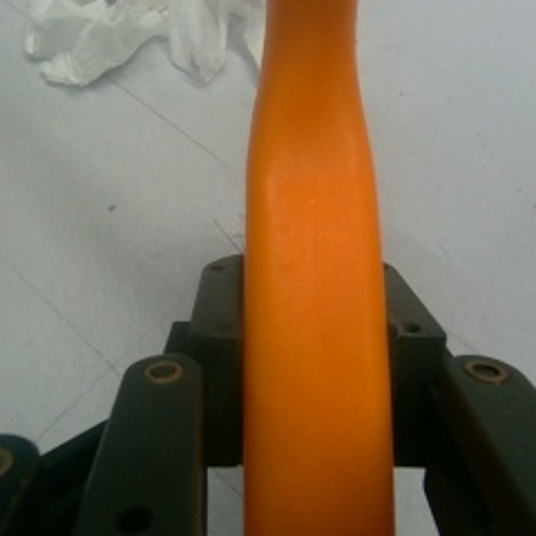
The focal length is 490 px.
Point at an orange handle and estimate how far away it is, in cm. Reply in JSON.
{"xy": [320, 456], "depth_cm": 6.9}
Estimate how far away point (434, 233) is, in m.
0.198
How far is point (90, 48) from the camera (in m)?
0.217
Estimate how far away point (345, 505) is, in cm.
6.7
